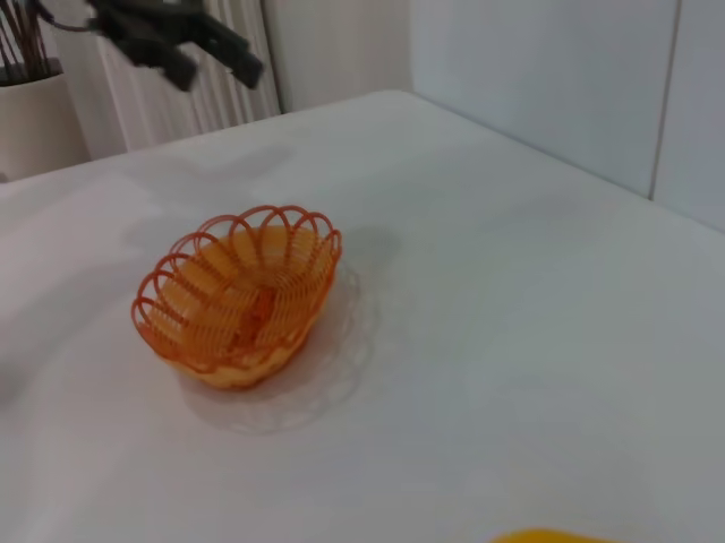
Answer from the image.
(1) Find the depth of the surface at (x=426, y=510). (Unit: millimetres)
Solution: about 325 millimetres
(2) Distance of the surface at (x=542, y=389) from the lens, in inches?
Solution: about 15.3 inches
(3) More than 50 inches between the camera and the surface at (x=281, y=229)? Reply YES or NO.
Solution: NO
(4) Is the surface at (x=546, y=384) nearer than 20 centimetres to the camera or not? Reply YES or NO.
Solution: NO
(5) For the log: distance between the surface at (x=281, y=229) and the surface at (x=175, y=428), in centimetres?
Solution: about 17.5 centimetres
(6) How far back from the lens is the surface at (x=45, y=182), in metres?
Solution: about 0.736 metres
